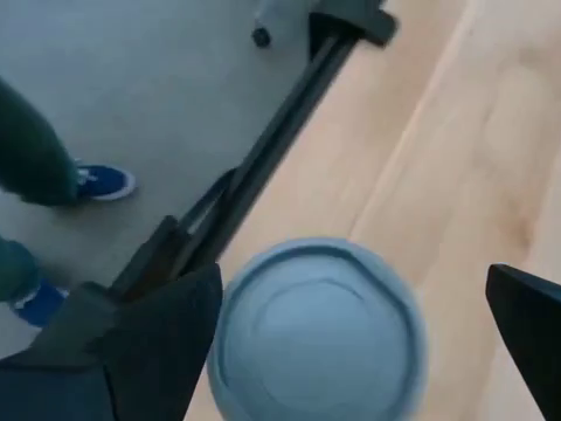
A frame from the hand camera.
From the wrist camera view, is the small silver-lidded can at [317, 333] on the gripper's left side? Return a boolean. True
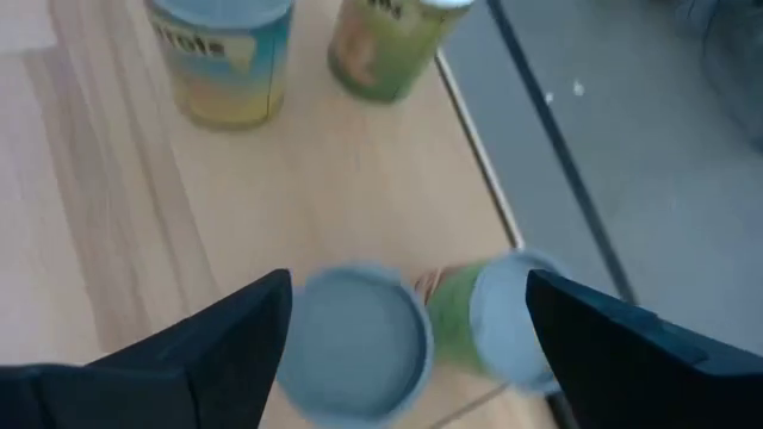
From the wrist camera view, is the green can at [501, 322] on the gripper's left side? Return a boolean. False
